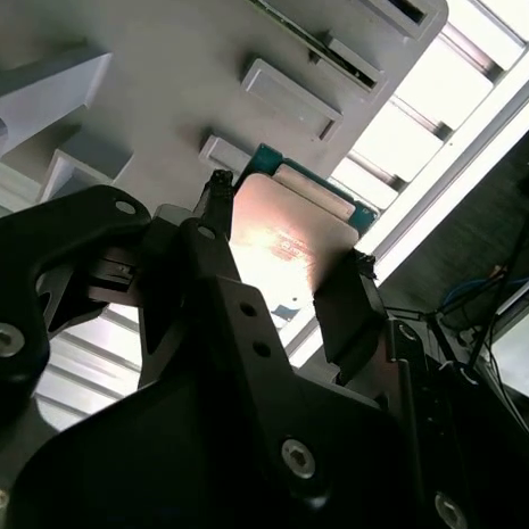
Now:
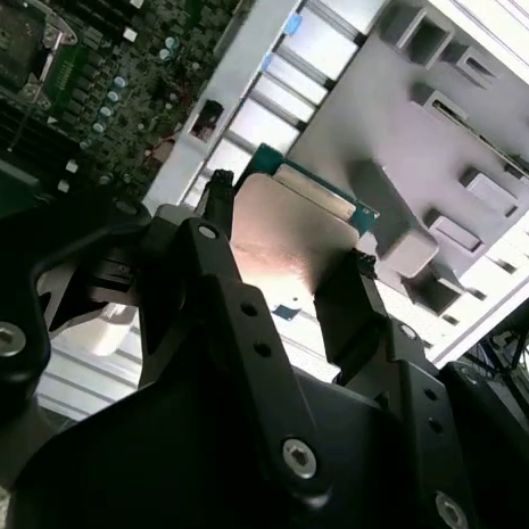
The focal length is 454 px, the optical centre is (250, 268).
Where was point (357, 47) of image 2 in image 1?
out of view
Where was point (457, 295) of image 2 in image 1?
hidden
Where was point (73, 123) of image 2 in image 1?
out of view
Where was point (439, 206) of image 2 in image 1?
[217, 123]
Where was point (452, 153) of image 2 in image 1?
[214, 27]
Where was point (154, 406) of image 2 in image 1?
on the gripper
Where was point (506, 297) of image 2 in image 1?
hidden
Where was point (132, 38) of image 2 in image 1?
out of view
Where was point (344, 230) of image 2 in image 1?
moved
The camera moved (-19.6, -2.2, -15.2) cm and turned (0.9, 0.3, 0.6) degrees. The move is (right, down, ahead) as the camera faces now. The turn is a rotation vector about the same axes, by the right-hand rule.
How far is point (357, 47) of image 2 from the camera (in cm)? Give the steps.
Same point in image 1: out of view, so can't triangulate
Estimated depth ≈ 35.3 cm
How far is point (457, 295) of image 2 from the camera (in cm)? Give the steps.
Same point in image 1: hidden, so can't triangulate
Estimated depth ≈ 42.1 cm
